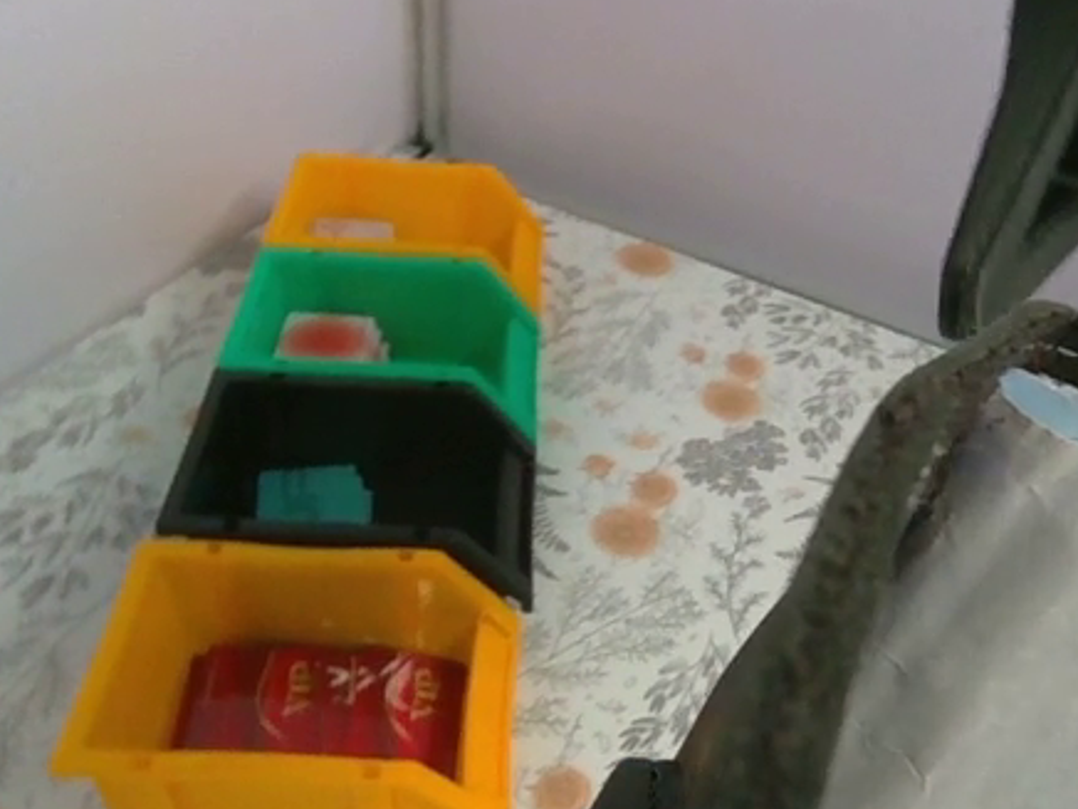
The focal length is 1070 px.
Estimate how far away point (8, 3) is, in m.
0.570
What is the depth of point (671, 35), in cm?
84.4
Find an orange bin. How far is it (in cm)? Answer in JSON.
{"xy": [213, 594], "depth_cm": 51.0}
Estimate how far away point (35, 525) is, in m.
0.589
